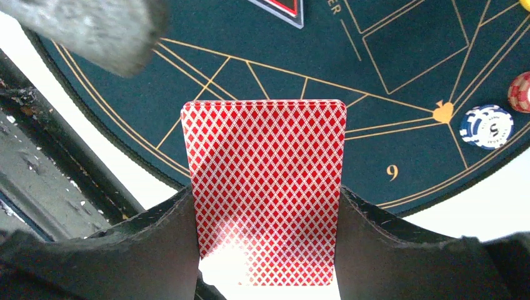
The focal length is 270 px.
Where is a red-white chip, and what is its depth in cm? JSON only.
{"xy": [514, 99], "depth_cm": 26.5}
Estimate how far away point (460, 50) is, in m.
0.255
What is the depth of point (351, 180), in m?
0.276
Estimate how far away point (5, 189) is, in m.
0.252
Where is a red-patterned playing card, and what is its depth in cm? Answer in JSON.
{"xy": [265, 145], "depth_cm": 10.7}
